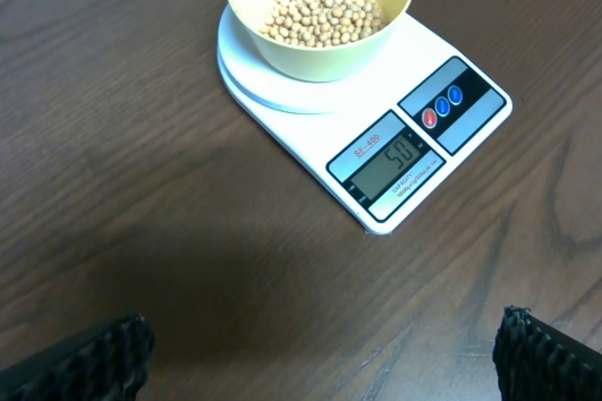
Prompt: Which way should a virtual pan shift the view, right or left, so that the display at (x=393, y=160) drifts toward the centre?
[A] right
[B] left
Response: [A] right

Prompt: Pushing the display leftward: does that bring it nearer the image centre?
[A] yes
[B] no
Response: [A] yes

